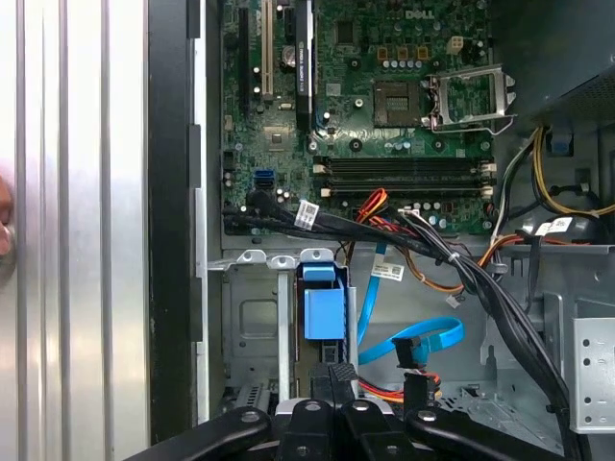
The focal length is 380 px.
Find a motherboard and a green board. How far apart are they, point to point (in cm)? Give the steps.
Motherboard: pixel (333, 119), depth ~ 34.4 cm
Green board: pixel (353, 29), depth ~ 34.7 cm
Offset in the image plane ~ 8.6 cm
Depth offset = 34.7 - 34.4 = 0.3 cm
Straight-line distance = sqrt(offset in the image plane**2 + depth offset**2) = sqrt(8.6**2 + 0.3**2) = 8.6 cm
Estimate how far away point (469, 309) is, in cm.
35.8
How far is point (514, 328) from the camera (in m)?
0.241
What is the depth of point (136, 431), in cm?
35.7
